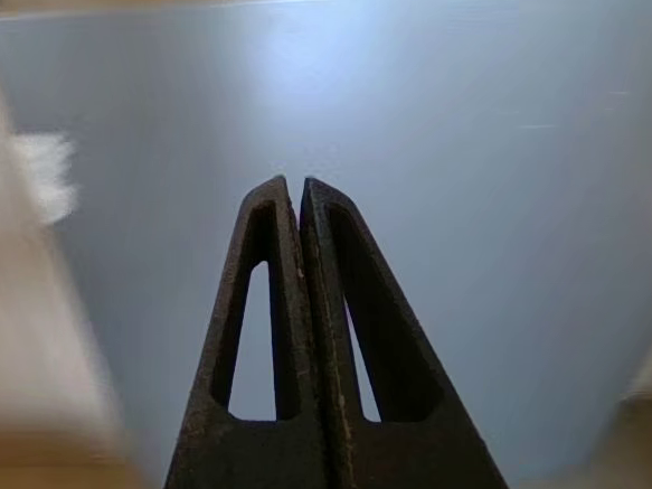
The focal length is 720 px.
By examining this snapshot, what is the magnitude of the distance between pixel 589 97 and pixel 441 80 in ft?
0.379

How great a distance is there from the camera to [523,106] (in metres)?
0.549

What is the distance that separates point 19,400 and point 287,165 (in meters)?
0.570

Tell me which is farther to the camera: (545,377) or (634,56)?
(545,377)

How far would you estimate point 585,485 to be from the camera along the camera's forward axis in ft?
3.542

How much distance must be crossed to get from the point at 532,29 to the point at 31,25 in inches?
13.19

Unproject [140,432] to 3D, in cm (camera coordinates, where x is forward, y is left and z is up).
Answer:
(82.2, 21.7, -21.8)

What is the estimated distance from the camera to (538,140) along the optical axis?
0.574 metres

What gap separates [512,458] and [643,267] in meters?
0.369

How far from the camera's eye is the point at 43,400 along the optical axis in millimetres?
905

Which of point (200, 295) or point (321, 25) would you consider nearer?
point (321, 25)

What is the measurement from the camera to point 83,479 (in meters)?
1.018

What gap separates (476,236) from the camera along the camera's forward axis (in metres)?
0.644

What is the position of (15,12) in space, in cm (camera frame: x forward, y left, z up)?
(44.2, 20.2, 15.1)

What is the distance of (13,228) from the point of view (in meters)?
0.685

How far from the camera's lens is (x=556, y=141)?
0.577m

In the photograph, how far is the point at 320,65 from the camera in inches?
19.65

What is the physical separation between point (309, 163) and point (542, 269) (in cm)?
25.9

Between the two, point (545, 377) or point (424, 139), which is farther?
point (545, 377)

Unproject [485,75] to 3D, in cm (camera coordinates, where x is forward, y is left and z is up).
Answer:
(52.5, -11.1, 12.0)

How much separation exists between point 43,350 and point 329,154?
0.479 meters
